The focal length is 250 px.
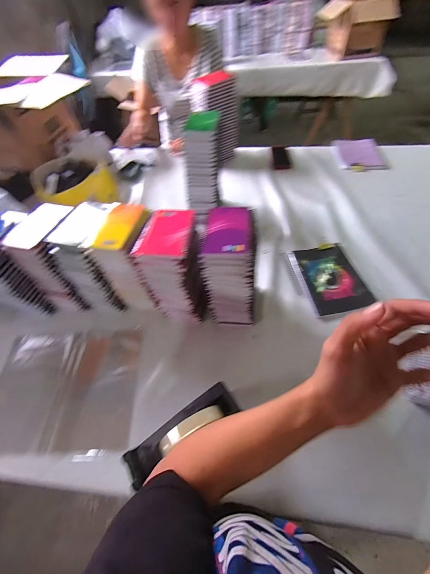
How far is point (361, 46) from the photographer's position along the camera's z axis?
158.9 centimetres

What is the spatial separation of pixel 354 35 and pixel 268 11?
640 millimetres

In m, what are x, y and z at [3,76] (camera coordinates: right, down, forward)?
(-0.849, -0.846, 1.008)

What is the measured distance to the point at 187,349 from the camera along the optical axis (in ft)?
1.881

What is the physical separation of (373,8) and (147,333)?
7.088 feet

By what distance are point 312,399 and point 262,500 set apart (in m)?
0.318

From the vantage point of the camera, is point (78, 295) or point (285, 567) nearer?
point (285, 567)

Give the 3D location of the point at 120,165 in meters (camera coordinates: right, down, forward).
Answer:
(-0.397, -0.509, 1.053)

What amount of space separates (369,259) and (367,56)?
1773 millimetres

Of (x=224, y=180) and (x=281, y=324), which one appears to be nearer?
(x=281, y=324)

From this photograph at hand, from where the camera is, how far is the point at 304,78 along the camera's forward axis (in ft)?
5.932

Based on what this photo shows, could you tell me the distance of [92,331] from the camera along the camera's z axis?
2.064 ft

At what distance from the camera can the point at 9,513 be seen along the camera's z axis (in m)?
1.017

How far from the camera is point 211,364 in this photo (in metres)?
0.563

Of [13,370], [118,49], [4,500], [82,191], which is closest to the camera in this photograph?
[13,370]

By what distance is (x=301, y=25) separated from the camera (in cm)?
178.4

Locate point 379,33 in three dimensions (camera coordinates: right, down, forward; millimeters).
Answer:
(997, -1536, 1524)

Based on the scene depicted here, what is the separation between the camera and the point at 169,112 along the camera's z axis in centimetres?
120.4

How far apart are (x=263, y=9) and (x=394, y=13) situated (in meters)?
0.838

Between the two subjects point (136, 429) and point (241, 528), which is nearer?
point (241, 528)

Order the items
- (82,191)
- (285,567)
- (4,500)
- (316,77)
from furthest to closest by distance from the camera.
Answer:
(316,77) > (4,500) > (82,191) > (285,567)

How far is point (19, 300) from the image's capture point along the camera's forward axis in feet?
1.941

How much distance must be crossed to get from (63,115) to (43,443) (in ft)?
3.884
